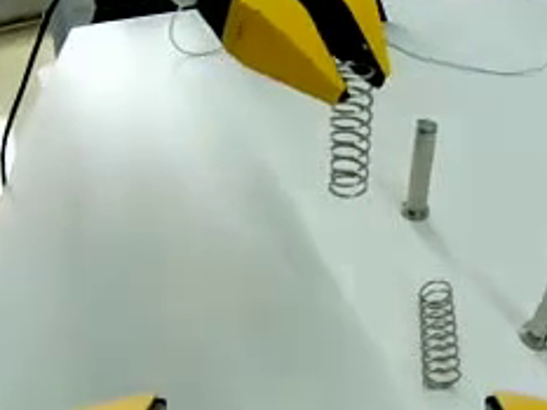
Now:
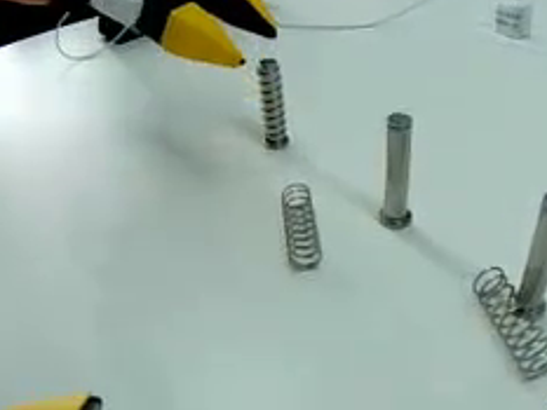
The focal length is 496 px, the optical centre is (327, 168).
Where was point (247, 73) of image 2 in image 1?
[378, 109]
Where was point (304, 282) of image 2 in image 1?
[433, 399]
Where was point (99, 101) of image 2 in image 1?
[208, 107]
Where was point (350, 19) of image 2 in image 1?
[488, 61]
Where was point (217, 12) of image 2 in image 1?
moved
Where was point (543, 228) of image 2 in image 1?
out of view
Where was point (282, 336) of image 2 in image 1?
out of view
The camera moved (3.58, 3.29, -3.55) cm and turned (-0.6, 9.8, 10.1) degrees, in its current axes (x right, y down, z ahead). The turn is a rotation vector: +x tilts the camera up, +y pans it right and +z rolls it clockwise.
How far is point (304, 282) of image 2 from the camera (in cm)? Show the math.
Match in image 1: (433, 399)
Lens distortion: too large to triangulate
Depth ~ 21.7 cm
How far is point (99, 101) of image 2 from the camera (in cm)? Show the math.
Match in image 1: (208, 107)
Lens distortion: too large to triangulate
Depth ~ 40.9 cm
